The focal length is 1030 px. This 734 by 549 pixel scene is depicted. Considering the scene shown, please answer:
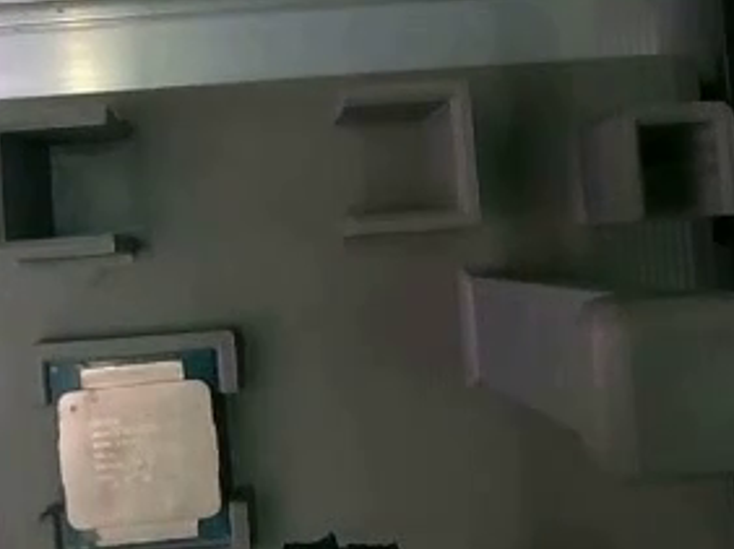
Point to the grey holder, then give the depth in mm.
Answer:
[357, 339], 302 mm

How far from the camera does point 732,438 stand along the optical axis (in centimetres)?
17.0

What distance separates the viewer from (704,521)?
31.6 cm

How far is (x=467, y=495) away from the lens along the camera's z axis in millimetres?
308

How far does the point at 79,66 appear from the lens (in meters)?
0.30

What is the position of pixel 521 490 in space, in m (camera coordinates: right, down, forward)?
(0.044, 0.062, 0.310)

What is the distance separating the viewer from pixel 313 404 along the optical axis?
301mm

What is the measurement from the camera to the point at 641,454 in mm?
169

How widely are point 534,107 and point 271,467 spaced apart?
13.0 centimetres

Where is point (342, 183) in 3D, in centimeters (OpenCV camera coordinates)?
(-0.8, -2.7, 29.9)

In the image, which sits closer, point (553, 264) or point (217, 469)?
point (217, 469)

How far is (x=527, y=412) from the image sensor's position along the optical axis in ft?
1.01

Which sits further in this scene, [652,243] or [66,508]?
[652,243]

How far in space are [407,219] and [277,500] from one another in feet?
0.31

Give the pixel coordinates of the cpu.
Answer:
(139, 443)

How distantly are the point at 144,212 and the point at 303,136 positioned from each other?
0.167 ft

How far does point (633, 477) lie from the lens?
0.17m

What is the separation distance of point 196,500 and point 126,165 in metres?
0.10

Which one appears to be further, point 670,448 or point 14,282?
point 14,282
